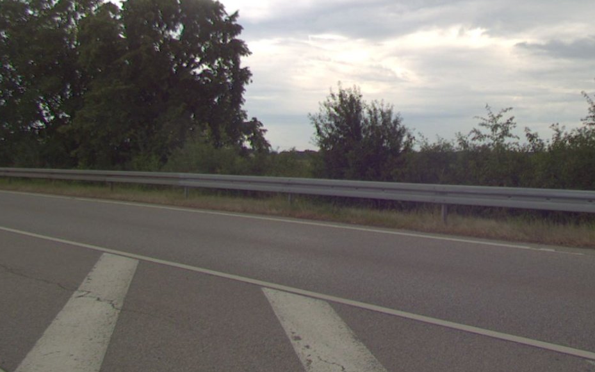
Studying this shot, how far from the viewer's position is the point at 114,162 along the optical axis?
3118 centimetres

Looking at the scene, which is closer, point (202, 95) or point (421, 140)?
point (421, 140)

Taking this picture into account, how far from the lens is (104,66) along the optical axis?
91.1ft

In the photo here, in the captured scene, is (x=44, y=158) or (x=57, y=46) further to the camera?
(x=57, y=46)

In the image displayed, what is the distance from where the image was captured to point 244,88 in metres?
30.3

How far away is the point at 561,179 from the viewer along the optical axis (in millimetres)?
11055

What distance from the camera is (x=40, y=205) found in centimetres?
1769

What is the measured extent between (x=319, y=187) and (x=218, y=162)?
6816mm

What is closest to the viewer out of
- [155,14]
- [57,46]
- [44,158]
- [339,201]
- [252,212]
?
[252,212]

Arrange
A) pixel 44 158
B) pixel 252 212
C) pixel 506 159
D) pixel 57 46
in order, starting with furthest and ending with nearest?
pixel 57 46
pixel 44 158
pixel 252 212
pixel 506 159

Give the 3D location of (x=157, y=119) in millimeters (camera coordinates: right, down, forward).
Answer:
(-6062, -2867, 28811)

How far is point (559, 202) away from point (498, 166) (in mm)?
2780

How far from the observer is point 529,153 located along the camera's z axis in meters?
12.6

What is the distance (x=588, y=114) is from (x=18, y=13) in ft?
93.5

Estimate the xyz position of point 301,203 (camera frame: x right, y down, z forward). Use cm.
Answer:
(13, 37, 1390)

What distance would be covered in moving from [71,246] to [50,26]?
78.6 ft

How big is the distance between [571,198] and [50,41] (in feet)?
91.7

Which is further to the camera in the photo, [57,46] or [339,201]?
[57,46]

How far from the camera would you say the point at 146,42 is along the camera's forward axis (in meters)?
26.2

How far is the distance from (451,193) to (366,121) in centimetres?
468

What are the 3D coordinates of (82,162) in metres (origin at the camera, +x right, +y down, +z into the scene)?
(-9.38, -1.06, 29.59)

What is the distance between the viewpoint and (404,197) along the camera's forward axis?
37.6 ft

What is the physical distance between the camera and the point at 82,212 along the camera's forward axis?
1546cm
